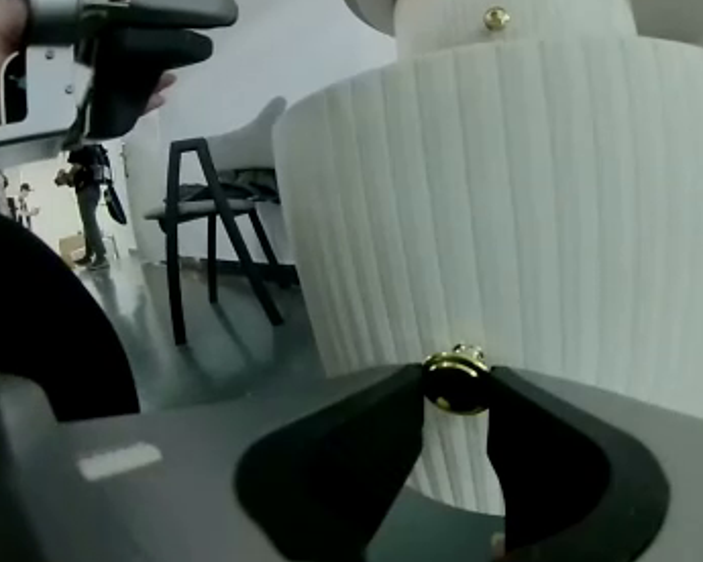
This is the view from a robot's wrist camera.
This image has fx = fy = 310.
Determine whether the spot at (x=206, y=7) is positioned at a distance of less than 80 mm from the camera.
no
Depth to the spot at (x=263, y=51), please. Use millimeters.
approximately 1184 mm
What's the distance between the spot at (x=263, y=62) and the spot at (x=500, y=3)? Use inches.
approximately 51.8 in
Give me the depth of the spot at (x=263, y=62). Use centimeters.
approximately 119.6 cm
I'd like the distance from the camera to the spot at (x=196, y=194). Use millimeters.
approximately 992 mm
